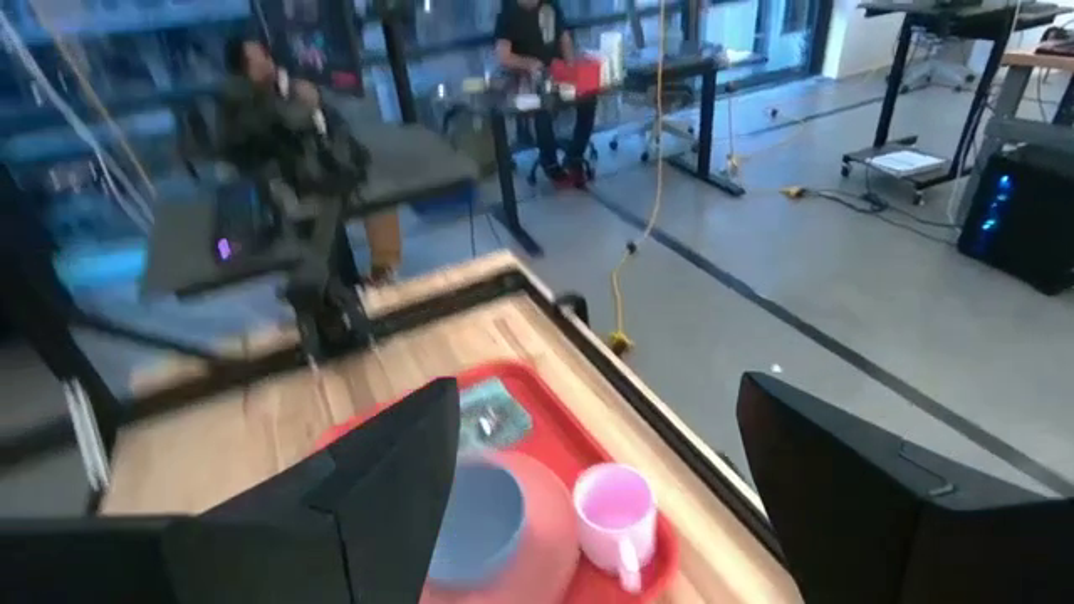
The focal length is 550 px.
Input: how big is the mug seen at (x=613, y=492) lengthwise
Measure in millimeters. Roughly is fine. Answer in a sentence.
Output: It measures roughly 112 mm.
Input: What's the grasp width for the mug seen at (x=613, y=492) in millimeters? Roughly is fine. Answer in a sentence.
Output: It measures about 78 mm.
